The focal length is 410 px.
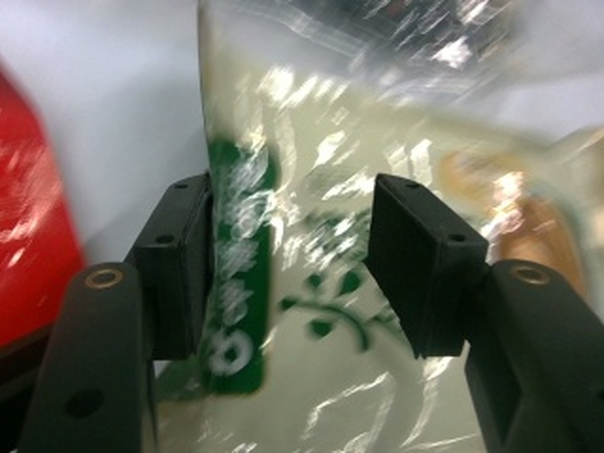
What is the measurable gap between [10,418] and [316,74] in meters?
0.130

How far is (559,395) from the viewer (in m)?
0.053

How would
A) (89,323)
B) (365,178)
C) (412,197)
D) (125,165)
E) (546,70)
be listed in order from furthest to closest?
(546,70)
(365,178)
(125,165)
(412,197)
(89,323)

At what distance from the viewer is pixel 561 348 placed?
2.37 inches

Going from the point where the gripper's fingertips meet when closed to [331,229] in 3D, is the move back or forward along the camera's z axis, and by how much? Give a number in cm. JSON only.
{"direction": "forward", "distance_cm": 2.8}

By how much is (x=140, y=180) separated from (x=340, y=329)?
7.5 centimetres

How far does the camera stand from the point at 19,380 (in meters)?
0.062

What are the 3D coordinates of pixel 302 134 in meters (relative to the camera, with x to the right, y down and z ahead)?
(0.000, -0.031, 0.140)

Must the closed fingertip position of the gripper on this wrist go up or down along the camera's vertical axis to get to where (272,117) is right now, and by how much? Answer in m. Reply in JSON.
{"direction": "up", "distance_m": 0.032}

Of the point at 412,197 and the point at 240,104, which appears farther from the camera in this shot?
the point at 240,104

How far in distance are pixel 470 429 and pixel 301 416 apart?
5.6cm

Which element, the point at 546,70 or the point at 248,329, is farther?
the point at 546,70

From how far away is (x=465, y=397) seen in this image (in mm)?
135

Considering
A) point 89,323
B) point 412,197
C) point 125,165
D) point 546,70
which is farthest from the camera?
point 546,70

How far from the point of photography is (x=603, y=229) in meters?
0.156

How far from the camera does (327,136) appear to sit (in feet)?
0.472

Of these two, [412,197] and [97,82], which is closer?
[412,197]

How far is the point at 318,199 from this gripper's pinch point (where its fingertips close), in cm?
3.1

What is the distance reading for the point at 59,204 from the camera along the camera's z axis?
101 millimetres

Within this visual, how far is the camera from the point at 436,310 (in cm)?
8.5

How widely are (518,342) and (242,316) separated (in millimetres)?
72

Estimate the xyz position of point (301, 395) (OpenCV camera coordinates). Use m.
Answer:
(0.000, 0.049, 0.118)

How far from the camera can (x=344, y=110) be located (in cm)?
14.9

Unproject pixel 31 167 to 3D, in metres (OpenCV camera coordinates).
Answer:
(-0.070, -0.015, 0.100)

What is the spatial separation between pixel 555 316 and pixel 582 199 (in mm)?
108

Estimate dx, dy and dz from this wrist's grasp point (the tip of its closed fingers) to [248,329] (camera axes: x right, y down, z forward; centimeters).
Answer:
(-1.1, 3.4, 0.8)

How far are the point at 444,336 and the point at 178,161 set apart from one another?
0.290ft
